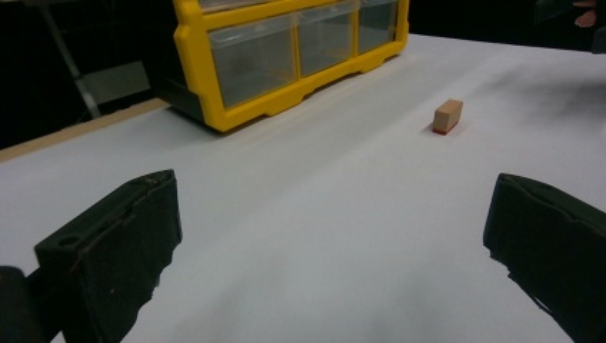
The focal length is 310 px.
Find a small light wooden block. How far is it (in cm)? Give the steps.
Position in the image: (446, 117)
Endpoints: (443, 133), (451, 99)
Apparent span = √((451 − 443)² + (133 − 99)²) = 35 px
True span ≈ 3.7 cm
Distance = focal length × true span ÷ apparent span = 310 × 3.7 ÷ 35 = 32.8 cm
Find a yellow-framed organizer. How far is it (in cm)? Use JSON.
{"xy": [199, 23], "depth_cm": 27.5}
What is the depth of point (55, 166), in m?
0.309
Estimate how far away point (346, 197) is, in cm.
24.8
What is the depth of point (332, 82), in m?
0.455
